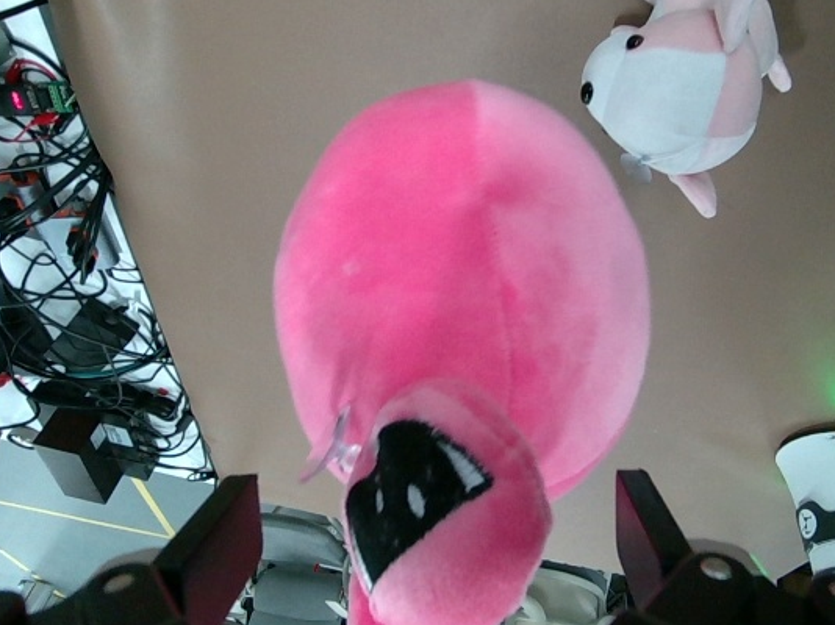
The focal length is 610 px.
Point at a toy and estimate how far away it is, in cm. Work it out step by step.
Location: (671, 86)
Opposite edges: (615, 28), (757, 110)
Span in pixels = sqrt((757 - 615)^2 + (110 - 28)^2) = 164 px
Actual span: about 10.6 cm
Distance from the camera = focal length * actual span / span in pixels = 610 * 10.6 / 164 = 39.4 cm
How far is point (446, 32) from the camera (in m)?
0.518
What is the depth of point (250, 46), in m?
0.552
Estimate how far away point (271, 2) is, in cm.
52.1
